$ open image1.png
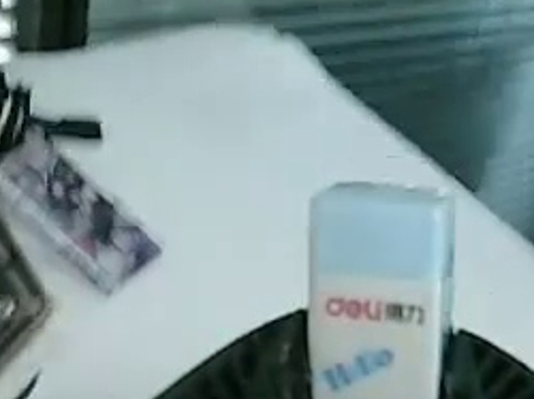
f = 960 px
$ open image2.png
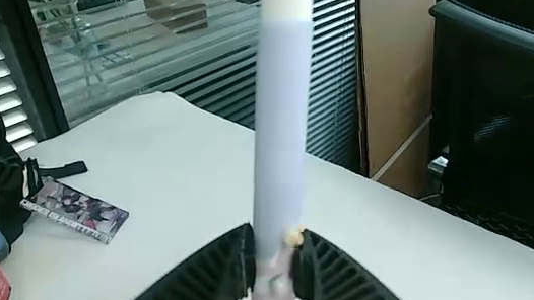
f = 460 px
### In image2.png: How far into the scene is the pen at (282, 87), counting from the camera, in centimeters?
11.7cm

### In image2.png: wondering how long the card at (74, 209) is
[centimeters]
9.4cm

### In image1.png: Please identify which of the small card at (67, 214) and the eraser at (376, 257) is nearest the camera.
the eraser

